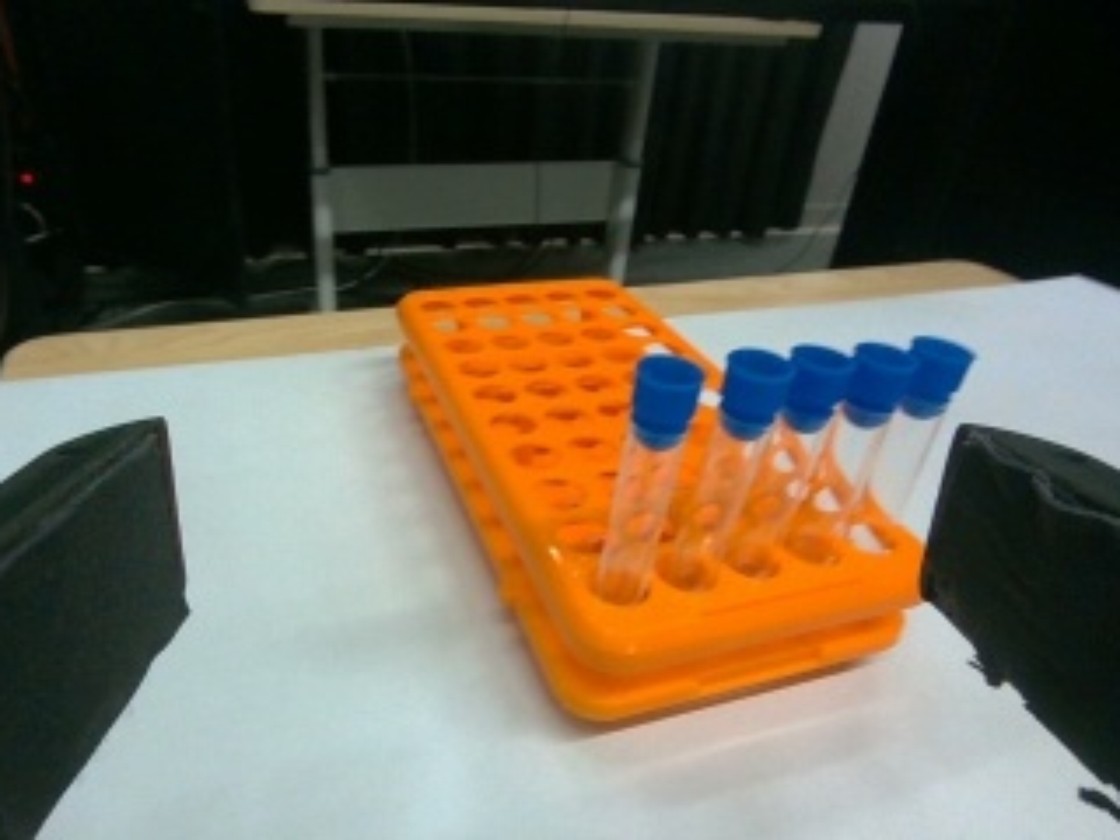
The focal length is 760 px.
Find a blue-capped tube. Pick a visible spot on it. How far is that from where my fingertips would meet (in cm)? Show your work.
Where the fingertips would meet: pixel (544, 471), depth ≈ 11.4 cm
Blue-capped tube: pixel (666, 376), depth ≈ 17.8 cm
Ahead = object depth - fingertip depth = 17.8 - 11.4 = 6.4 cm
Right of the fingertips ≈ 3.4 cm
Down from the fingertips ≈ -1.8 cm
Straight-line distance = √(ahead² + right² + down²) = √(6.4² + 3.4² + (-1.8)²) = 7.5 cm
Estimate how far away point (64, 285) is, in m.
1.725
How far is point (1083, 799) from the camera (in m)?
0.223
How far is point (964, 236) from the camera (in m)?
1.292
